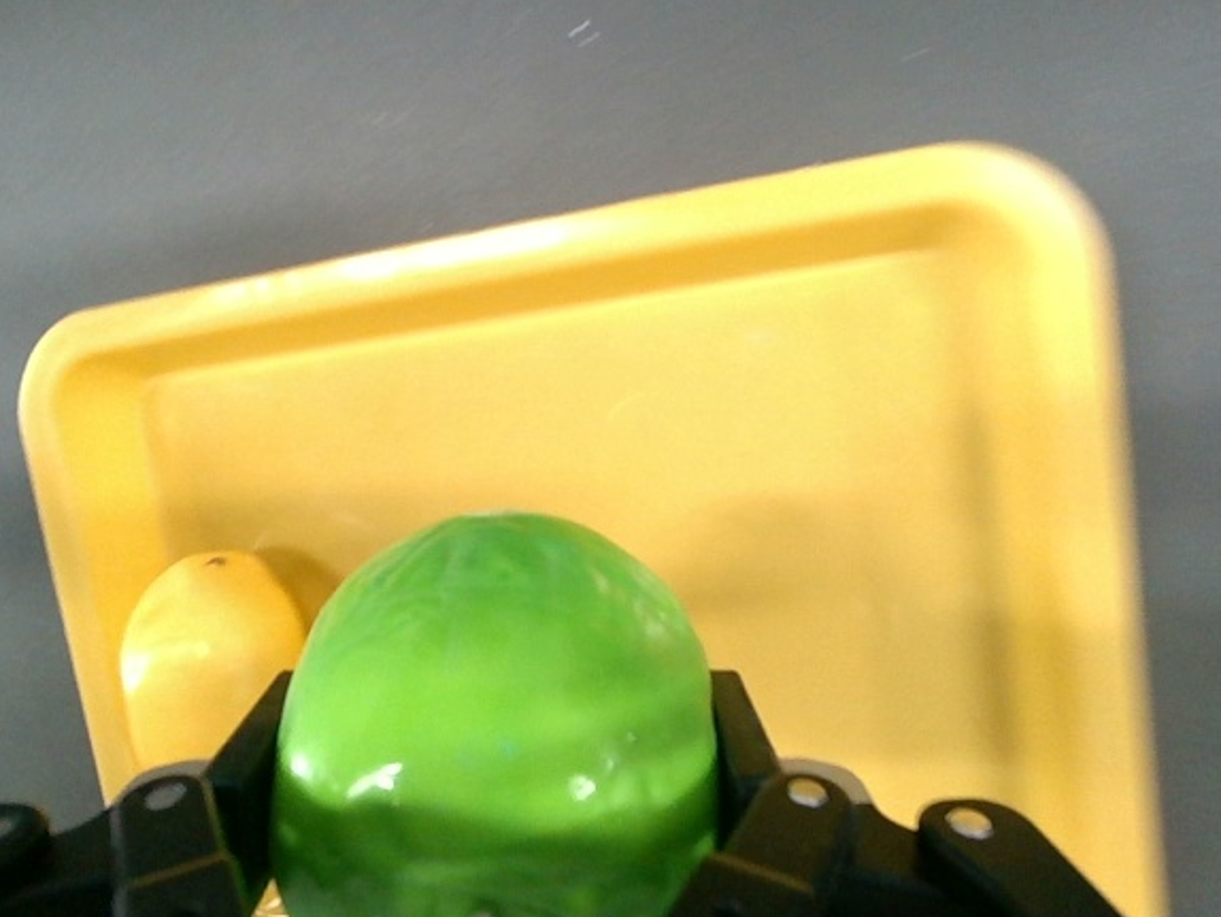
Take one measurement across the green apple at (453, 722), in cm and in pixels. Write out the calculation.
True size ≈ 6.2 cm
Endpoints: (281, 722), (711, 722)
Size in the image = 711 − 281 = 430 px
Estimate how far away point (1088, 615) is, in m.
0.208
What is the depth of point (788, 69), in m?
0.234
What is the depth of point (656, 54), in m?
0.243
